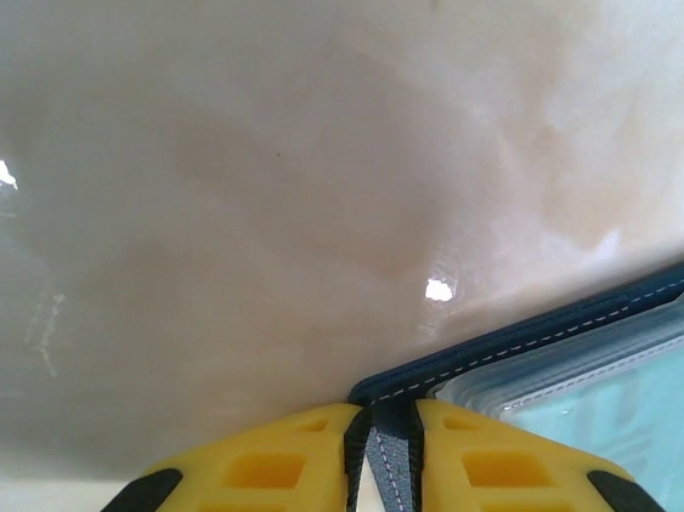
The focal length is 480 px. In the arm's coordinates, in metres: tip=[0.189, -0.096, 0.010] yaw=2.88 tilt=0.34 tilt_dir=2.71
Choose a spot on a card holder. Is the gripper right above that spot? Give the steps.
Card holder: at (571, 329)
Going straight down, the gripper lands at: (384, 420)
Offset right in the image ≈ 0.037 m
Offset up in the image ≈ 0.017 m
Image right, in the arm's axes = (cos(yaw), sin(yaw)) = (cos(2.88), sin(2.88)) = (-0.966, 0.259)
Image up, in the arm's axes = (-sin(yaw), cos(yaw)) = (-0.259, -0.966)
Move = offset right * image right + offset up * image up = 0.037 * (-0.966, 0.259) + 0.017 * (-0.259, -0.966) = (-0.040, -0.007) m
New position = tip + move = (0.189, -0.096) + (-0.040, -0.007) = (0.149, -0.103) m
Distance to move = sqrt((-0.040)^2 + (-0.007)^2) = 0.041 m
Lined up (within 0.02 m)? 0.041 >= 0.02, so no
